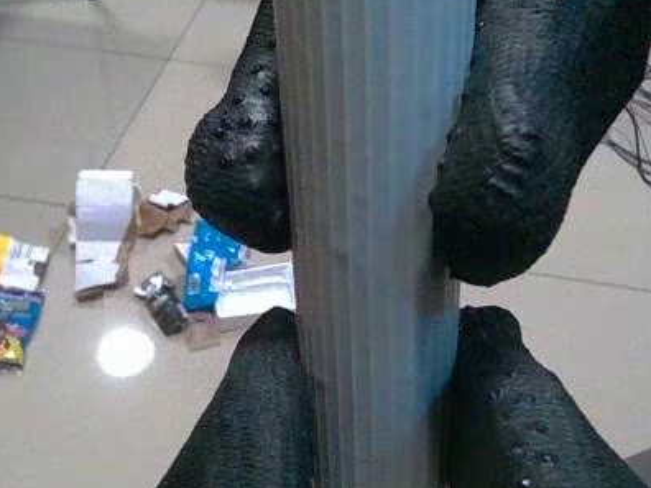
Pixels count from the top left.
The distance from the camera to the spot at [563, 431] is 7 cm.
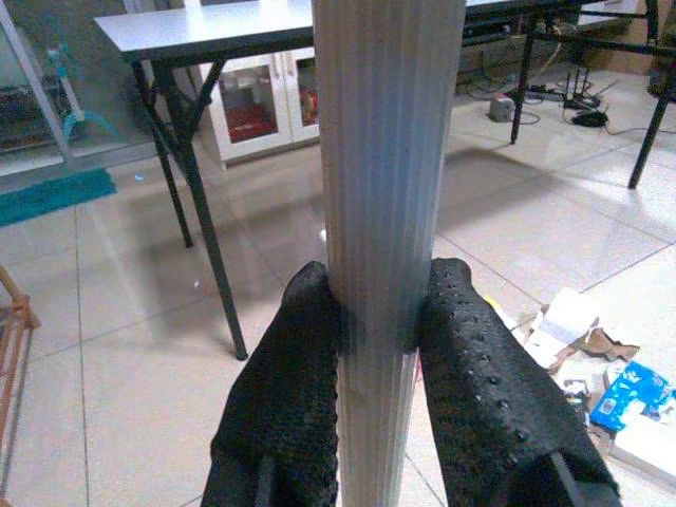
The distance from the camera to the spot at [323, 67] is 6 cm.
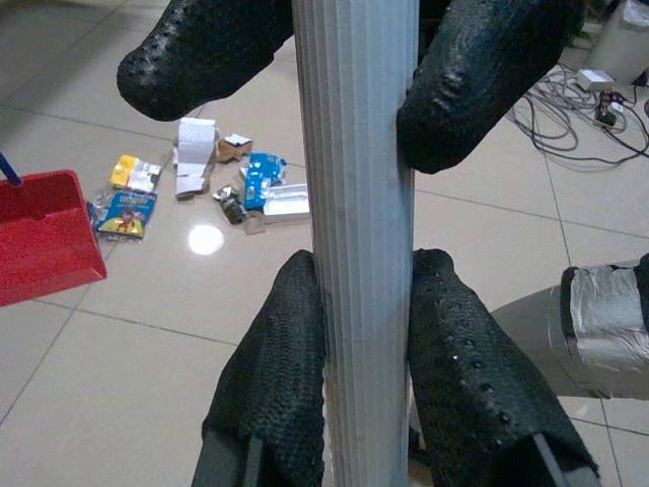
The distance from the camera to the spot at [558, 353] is 30 cm.
